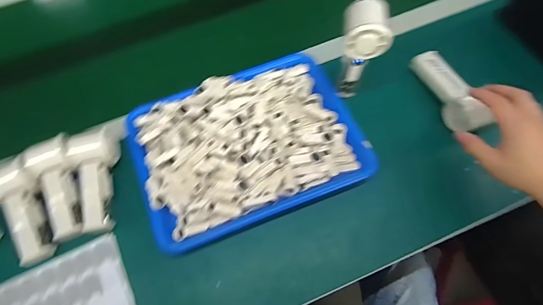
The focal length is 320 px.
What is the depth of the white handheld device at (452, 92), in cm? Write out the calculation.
Edge pixels: (426, 51), (476, 130)
Physical span: about 14.7 cm
Apparent span = sqrt((476 - 426)^2 + (130 - 51)^2) = 93 px
Distance from the camera = focal length * physical span / apparent span = 320 * 14.7 / 93 = 50.6 cm
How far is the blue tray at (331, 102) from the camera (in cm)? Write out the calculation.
Edge pixels: (140, 189), (347, 107)
Physical span: about 34.7 cm
Apparent span = sqrt((347 - 140)^2 + (189 - 107)^2) = 223 px
Distance from the camera = focal length * physical span / apparent span = 320 * 34.7 / 223 = 49.8 cm
